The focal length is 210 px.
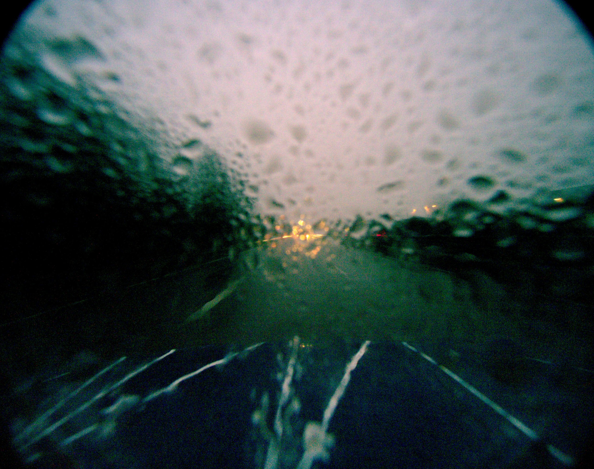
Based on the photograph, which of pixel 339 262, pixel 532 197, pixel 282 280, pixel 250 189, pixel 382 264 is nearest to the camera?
pixel 282 280

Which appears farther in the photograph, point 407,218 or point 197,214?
point 407,218

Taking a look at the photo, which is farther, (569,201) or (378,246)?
(569,201)

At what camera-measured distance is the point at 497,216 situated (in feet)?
80.2

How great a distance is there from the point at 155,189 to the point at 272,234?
61.4 metres

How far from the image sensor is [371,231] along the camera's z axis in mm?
58476

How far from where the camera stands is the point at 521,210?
22.0 metres

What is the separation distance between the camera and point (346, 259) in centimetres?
1271

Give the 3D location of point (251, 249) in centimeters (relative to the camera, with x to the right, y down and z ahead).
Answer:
(-554, 157, 2502)

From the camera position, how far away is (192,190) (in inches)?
897

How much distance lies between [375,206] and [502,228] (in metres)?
26.0

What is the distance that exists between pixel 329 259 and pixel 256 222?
40289 mm

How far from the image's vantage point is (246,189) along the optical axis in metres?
33.4

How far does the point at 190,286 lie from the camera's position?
7.38 m

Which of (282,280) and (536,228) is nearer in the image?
(282,280)

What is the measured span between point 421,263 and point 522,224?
1719 centimetres

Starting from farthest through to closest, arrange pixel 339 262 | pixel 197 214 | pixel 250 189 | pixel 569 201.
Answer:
1. pixel 569 201
2. pixel 250 189
3. pixel 197 214
4. pixel 339 262

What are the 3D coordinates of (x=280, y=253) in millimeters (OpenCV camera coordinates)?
(-1622, 1464, 18754)

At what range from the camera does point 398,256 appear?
491 inches

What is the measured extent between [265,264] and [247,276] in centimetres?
308

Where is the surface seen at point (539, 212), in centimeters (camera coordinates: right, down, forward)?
(2105, -215, 1823)

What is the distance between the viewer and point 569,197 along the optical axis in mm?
53924

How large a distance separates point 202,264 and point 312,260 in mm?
7067
